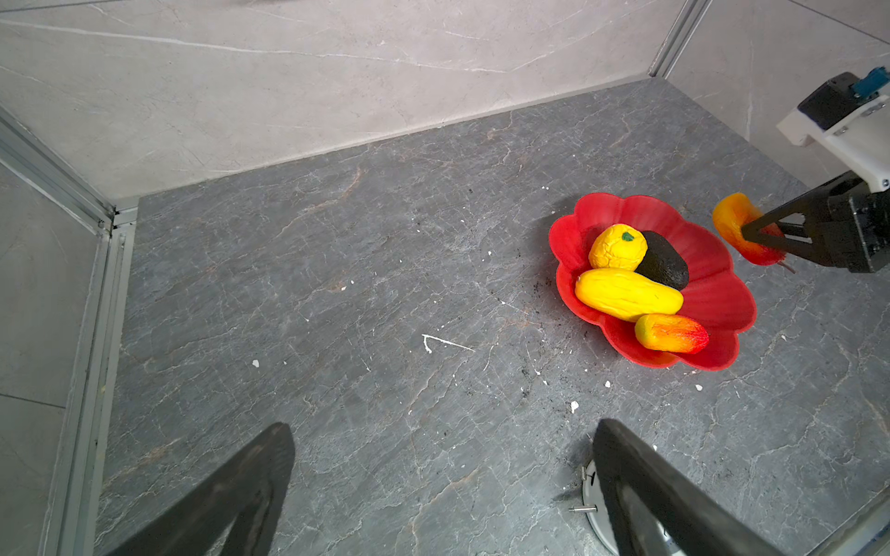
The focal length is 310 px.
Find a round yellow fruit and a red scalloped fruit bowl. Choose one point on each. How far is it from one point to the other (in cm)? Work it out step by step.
Round yellow fruit: at (619, 248), depth ≈ 41.3 cm
Red scalloped fruit bowl: at (718, 300), depth ≈ 41.3 cm
Offset across the image ≈ 14.7 cm
Depth offset = 41.3 - 41.3 = 0.0 cm
Distance = √(offset across the image² + depth offset²) = √(14.7² + 0.0²) = 14.7 cm
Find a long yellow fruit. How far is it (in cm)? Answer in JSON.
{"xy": [619, 292], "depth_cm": 39.1}
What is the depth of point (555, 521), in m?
0.309
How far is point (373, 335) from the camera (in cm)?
40.1
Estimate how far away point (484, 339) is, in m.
0.403
